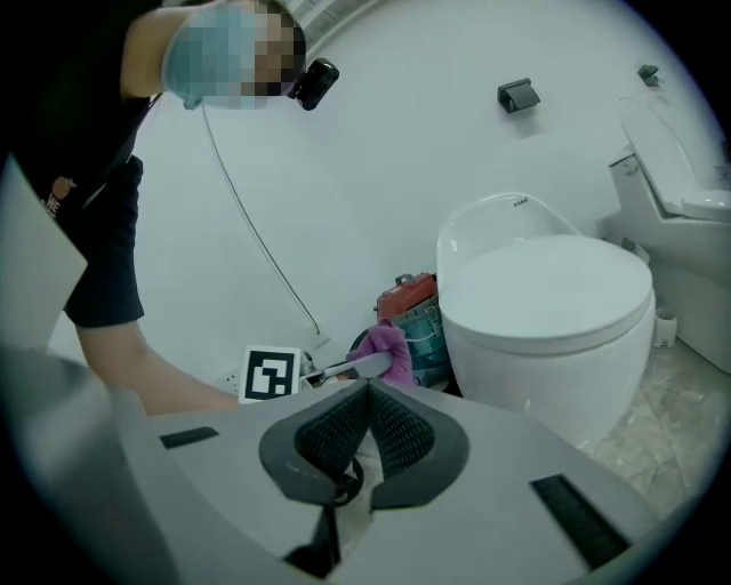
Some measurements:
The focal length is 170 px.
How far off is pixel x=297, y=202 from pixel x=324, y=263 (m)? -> 0.333 m
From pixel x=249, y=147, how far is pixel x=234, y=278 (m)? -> 0.672 m
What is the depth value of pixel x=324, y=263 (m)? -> 0.793 m
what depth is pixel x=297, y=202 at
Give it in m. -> 0.756 m
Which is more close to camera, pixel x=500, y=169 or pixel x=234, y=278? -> pixel x=234, y=278
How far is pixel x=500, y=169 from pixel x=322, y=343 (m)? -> 1.131 m
